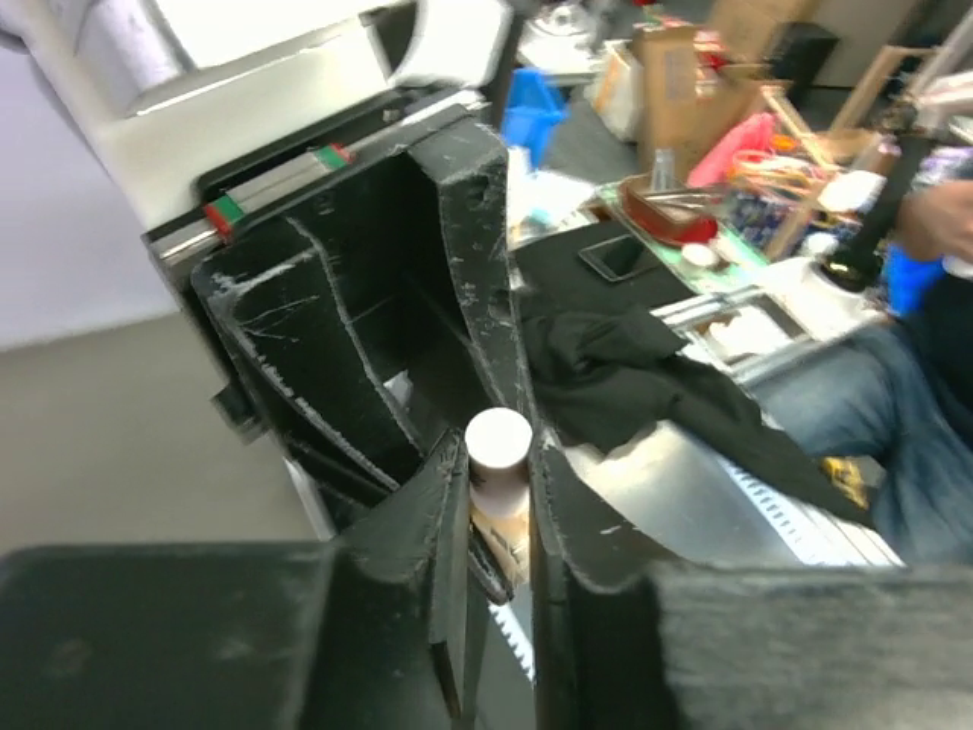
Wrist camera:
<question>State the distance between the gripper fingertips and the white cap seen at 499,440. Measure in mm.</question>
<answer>20 mm</answer>
